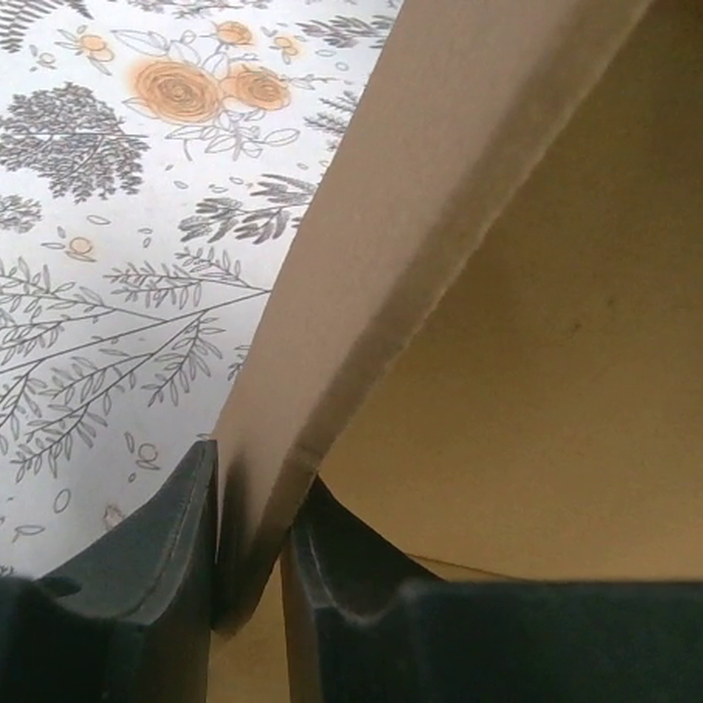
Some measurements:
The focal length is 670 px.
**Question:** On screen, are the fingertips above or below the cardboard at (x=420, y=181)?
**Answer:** below

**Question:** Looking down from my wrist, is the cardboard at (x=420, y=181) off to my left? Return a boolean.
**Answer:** false

